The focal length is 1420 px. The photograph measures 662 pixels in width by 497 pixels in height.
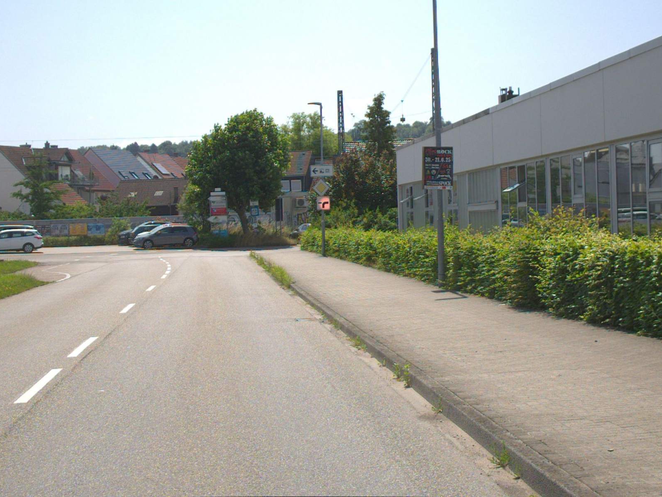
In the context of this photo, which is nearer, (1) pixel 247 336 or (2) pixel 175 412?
(2) pixel 175 412

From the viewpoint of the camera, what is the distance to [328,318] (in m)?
23.4

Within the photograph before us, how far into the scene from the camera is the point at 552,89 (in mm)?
32236

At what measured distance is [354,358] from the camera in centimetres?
1623

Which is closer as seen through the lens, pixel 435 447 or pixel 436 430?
pixel 435 447

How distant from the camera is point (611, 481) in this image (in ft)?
24.9

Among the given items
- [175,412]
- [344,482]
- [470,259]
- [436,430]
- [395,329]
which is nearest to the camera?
[344,482]

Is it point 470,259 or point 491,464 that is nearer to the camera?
point 491,464

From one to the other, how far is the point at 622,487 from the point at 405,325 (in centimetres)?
1190

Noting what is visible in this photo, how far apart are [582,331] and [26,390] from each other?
22.2 ft

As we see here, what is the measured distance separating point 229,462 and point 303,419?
220 centimetres

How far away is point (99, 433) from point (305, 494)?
2.92 metres

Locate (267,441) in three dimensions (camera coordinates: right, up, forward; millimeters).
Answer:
(-447, -1357, 10048)

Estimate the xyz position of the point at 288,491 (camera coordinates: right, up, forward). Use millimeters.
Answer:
(-246, -1387, 8165)

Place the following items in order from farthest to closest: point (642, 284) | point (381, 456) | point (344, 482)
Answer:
point (642, 284), point (381, 456), point (344, 482)

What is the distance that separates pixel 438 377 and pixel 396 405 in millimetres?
1122

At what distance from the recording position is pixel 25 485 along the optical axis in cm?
840

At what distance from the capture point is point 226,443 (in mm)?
10070

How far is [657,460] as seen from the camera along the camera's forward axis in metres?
8.12

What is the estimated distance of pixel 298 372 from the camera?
1471 cm

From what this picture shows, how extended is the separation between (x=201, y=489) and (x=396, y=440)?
7.47 feet

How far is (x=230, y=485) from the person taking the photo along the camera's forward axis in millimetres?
8319

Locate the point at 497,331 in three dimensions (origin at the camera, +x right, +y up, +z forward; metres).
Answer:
(2.07, -1.02, 17.62)
